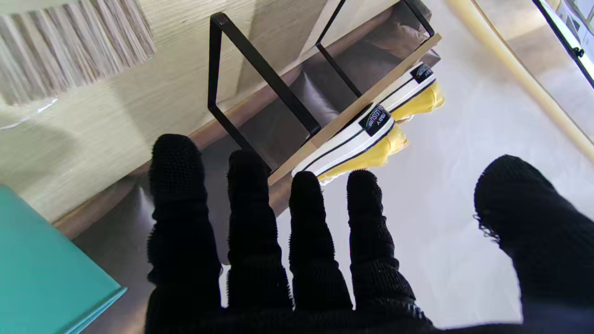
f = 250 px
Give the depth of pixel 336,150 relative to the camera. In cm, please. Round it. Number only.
29

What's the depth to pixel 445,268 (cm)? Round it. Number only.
52

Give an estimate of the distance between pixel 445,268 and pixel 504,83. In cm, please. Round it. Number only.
58

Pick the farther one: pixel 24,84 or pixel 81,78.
pixel 81,78

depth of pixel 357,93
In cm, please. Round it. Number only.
56

